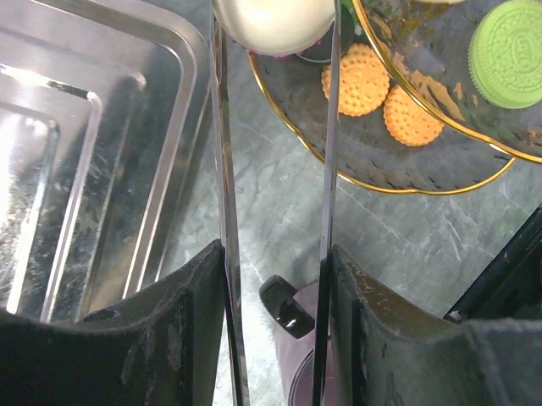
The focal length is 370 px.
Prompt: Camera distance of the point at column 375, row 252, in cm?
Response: The depth is 28.0 cm.

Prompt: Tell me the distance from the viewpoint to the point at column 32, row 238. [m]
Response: Somewhere near 0.249 m.

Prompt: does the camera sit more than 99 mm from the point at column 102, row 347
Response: no

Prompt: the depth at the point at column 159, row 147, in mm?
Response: 252 mm.

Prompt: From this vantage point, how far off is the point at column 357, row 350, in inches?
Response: The point at column 357, row 350 sits about 2.7 in away.

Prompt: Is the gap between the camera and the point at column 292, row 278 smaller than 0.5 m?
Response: yes

